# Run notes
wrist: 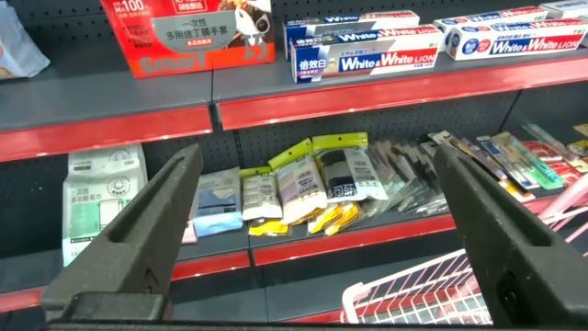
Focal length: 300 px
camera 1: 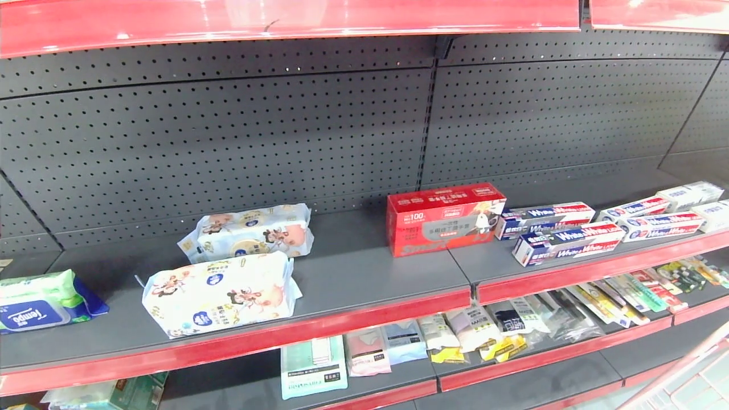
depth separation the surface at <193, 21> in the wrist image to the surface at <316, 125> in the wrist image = 39 cm
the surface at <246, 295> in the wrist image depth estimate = 104 cm
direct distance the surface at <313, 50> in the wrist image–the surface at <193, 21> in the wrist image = 19 cm
